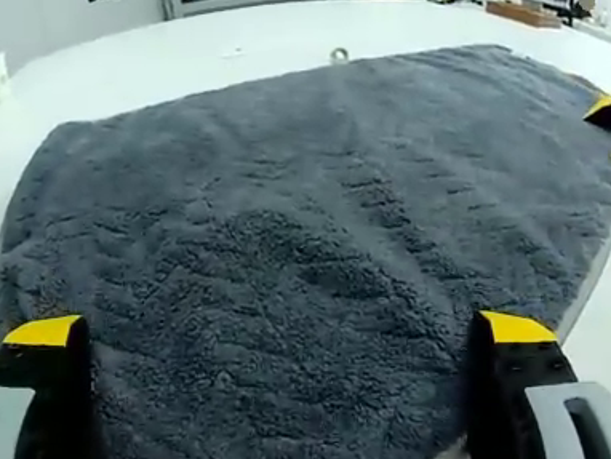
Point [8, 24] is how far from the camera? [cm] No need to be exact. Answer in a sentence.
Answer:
Judging by eye, point [8, 24] is 137 centimeters from the camera.
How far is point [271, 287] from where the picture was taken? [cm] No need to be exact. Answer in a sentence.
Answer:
In camera coordinates, point [271, 287] has a depth of 14 centimeters.
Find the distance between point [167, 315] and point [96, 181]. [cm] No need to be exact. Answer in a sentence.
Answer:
Measured point to point, point [167, 315] and point [96, 181] are 12 centimeters apart.
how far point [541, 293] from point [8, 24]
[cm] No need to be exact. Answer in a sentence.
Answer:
The 3D distance between point [541, 293] and point [8, 24] comes to 292 centimeters.
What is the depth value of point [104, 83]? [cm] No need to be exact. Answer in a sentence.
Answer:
The estimated depth of point [104, 83] from the camera is 37 centimeters.
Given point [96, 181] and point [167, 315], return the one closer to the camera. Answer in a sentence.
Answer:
In this photo, of point [96, 181] and point [167, 315], the one closer to the camera is point [167, 315].
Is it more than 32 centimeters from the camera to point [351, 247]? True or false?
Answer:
False
